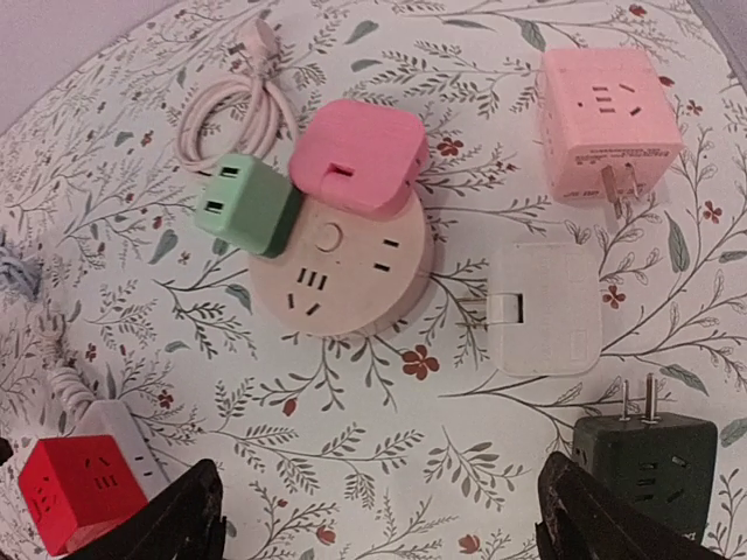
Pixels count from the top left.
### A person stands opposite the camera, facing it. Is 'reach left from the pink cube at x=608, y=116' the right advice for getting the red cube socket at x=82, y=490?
No

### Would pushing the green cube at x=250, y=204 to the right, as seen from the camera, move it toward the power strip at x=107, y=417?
No

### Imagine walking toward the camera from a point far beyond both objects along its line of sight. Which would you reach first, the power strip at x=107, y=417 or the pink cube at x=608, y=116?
The power strip

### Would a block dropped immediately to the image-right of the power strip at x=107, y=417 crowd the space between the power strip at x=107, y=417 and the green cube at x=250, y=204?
Yes

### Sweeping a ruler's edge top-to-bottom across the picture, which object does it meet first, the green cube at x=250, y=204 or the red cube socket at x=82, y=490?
The green cube

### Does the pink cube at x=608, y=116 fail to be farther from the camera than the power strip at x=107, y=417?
Yes

